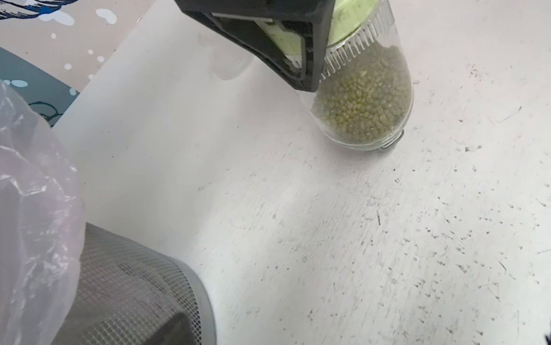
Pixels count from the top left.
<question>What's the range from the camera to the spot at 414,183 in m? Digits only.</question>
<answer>0.275</answer>
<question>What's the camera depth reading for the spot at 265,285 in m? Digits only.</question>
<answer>0.315</answer>
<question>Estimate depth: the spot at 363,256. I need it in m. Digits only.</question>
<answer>0.278</answer>
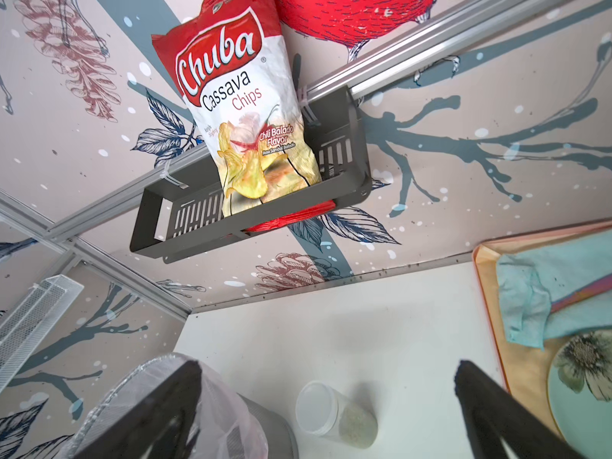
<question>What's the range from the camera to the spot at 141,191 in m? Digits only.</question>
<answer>0.515</answer>
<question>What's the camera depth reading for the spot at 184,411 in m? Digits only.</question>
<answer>0.090</answer>
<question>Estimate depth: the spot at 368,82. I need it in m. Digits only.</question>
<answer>0.314</answer>
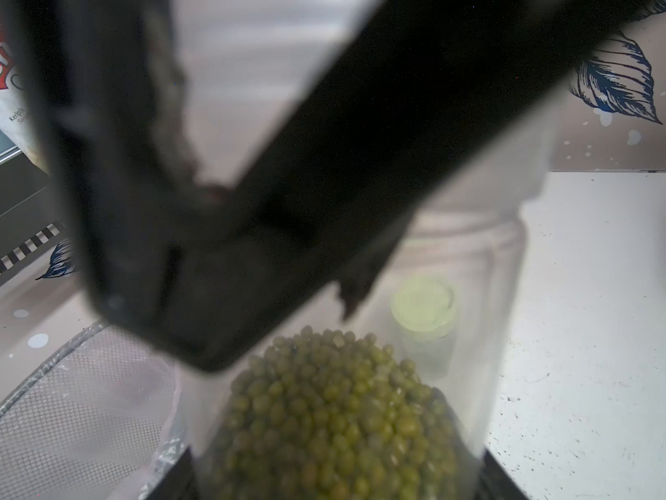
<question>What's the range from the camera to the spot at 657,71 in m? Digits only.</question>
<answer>0.443</answer>
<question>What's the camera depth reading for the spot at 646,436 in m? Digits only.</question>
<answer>0.277</answer>
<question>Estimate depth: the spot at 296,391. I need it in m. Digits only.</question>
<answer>0.168</answer>
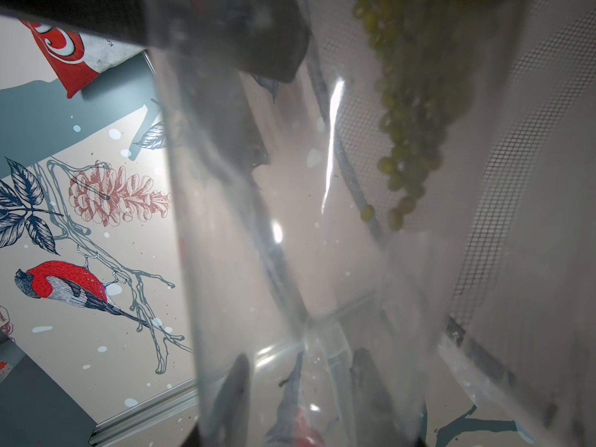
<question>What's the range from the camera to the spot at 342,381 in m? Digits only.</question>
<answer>0.322</answer>
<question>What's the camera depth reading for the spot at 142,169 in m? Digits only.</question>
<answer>0.449</answer>
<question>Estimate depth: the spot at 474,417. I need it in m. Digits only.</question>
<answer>0.393</answer>
